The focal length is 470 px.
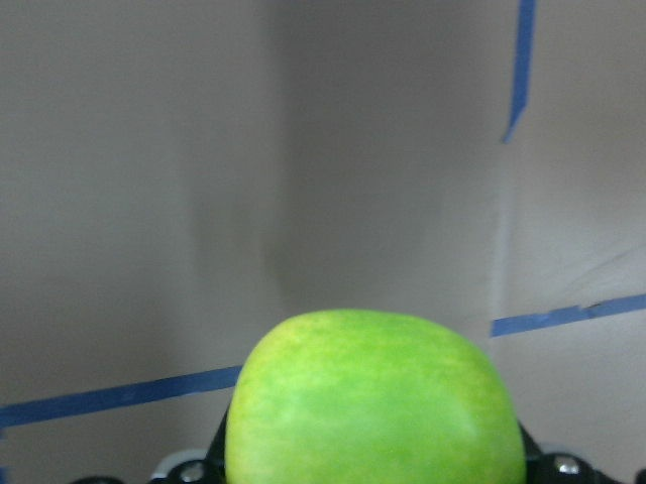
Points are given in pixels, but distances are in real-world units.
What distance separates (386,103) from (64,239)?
153 mm

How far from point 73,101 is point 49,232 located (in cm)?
5.4

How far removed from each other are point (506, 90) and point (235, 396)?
19.4 cm

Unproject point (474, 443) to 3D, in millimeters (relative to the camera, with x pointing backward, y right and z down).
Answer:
(-133, 41, 57)

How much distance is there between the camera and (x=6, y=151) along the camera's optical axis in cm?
18.2

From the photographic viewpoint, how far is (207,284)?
0.22 metres

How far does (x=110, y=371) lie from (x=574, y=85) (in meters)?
0.27

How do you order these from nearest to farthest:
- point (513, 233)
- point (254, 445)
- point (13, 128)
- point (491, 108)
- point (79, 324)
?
point (254, 445), point (13, 128), point (79, 324), point (491, 108), point (513, 233)

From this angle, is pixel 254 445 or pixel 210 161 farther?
pixel 210 161

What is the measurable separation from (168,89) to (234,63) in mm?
30

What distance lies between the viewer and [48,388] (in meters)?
0.21

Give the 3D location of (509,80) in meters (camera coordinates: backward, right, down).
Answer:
(-0.237, 0.089, -0.082)

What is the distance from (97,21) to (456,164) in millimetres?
171

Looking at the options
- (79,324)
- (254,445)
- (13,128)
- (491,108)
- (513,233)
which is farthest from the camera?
(513,233)

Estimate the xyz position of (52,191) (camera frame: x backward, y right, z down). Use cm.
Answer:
(-19.0, -11.3, -2.1)

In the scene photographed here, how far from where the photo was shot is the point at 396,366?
0.14m

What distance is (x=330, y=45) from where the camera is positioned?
20.8 cm

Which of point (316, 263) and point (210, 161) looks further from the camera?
point (316, 263)

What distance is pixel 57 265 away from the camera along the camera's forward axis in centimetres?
19.8

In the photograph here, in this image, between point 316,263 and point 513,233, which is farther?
point 513,233

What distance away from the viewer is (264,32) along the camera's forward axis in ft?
0.65

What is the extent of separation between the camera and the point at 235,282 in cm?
22.3

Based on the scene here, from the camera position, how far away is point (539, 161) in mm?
254
